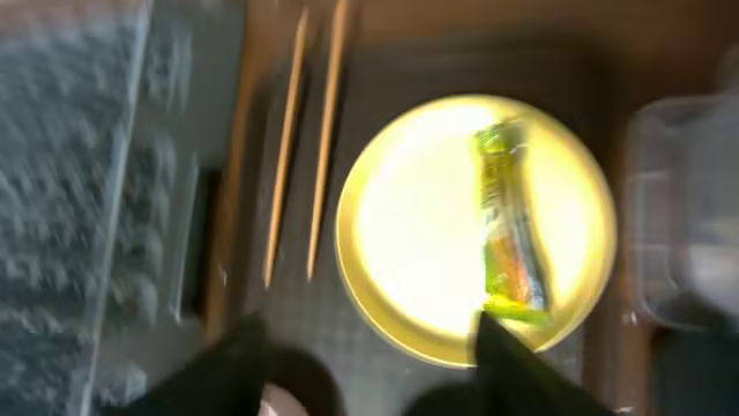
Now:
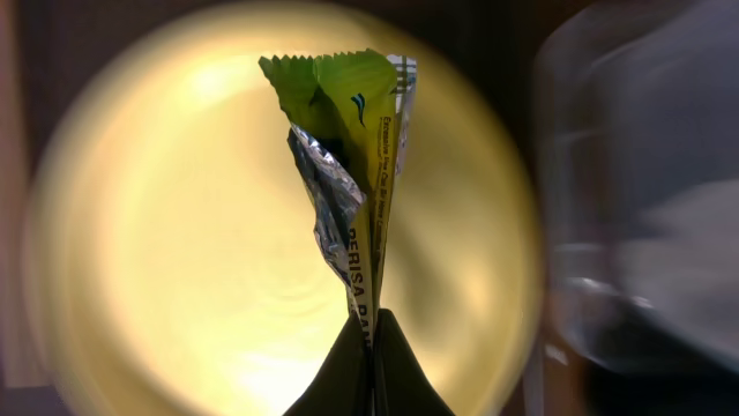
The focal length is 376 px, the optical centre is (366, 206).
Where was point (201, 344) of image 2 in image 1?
[403, 270]
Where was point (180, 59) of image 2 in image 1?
[419, 119]
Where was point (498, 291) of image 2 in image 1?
[588, 262]
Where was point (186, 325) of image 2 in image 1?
[397, 258]
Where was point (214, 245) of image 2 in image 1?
[418, 217]
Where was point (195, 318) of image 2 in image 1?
[402, 255]
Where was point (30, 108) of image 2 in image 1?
[336, 138]
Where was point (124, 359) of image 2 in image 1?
[363, 270]
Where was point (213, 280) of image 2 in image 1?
[415, 235]
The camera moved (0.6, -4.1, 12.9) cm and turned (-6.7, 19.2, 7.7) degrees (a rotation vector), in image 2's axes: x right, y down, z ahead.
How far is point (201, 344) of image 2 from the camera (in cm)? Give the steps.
Same point in image 1: (403, 270)
Lens distortion: small
With the camera's turn undone = (403, 270) rotated by (6.7, -19.2, -7.7) degrees = (281, 229)
Disparity in y = 229 - 344 = -115 px
Pixels from centre = 229 - 206 = 23 px
Depth = (focal length · move down - pixels from centre · move ahead) / disparity = (376 · (-4.1) - 23 · 12.9) / (-115) = (-1541.6 - 296.7) / (-115) = -1838.3 / (-115) = 16.0 cm
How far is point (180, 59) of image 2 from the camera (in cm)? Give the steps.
Same point in image 1: (419, 119)
Lens distortion: small
With the camera's turn undone = (419, 119) rotated by (6.7, -19.2, -7.7) degrees = (276, 71)
Disparity in x = 276 - 180 = 96 px
Pixels from centre = 276 - 366 = -90 px
Depth = (focal length · move right - pixels from centre · move ahead) / disparity = (376 · 0.6 - (-90) · 12.9) / 96 = (225.6 - (-1161)) / 96 = 1386.6 / 96 = 14.4 cm
